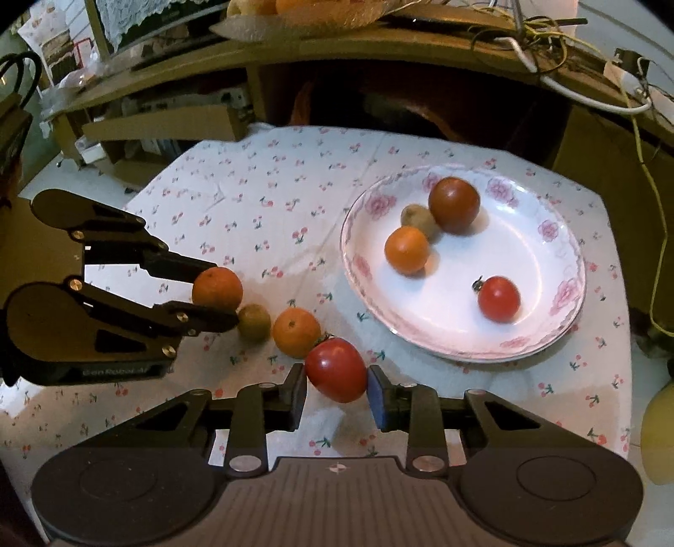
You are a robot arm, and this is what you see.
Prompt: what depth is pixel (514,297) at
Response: approx. 173 millimeters

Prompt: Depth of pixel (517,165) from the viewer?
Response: approx. 278 millimeters

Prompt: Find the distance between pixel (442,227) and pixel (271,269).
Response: approx. 141 millimeters

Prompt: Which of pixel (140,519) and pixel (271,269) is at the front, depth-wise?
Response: pixel (140,519)

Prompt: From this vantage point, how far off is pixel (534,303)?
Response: approx. 187 millimeters

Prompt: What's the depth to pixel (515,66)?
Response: approx. 205 millimeters

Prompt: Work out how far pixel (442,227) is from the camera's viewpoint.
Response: approx. 232 millimeters

